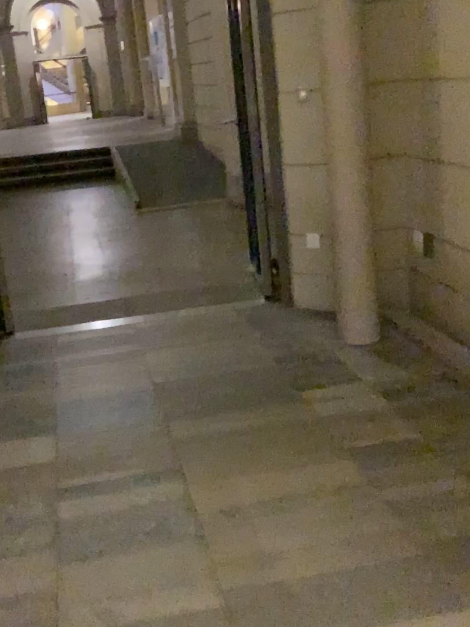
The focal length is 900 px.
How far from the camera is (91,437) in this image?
3.63 meters

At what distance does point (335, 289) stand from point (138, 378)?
1.24 metres

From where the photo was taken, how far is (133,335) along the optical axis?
16.0 ft

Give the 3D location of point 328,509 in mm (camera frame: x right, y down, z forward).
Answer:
(295, 622, 2889)

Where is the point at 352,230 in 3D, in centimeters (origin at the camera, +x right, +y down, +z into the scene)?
(57, -40, 434)

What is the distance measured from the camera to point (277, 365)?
4.27 m

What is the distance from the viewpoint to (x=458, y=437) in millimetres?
3347

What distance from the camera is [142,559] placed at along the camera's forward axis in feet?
8.80

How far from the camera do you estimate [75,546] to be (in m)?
2.79

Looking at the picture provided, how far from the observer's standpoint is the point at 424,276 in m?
4.75

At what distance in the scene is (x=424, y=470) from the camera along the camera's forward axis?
3090 millimetres

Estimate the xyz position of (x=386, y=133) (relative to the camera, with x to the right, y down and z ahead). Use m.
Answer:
(0.80, -0.94, 4.71)

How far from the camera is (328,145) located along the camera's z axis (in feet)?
14.9
